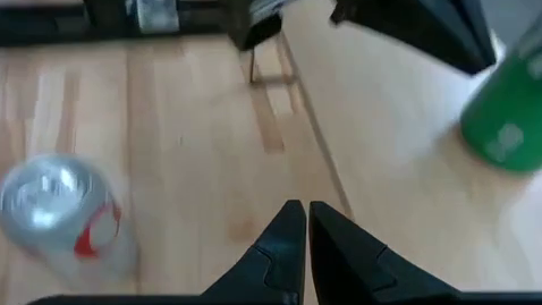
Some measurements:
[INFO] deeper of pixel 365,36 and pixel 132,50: pixel 132,50
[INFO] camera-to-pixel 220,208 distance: 36.5 centimeters
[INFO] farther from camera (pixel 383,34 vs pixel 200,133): pixel 200,133
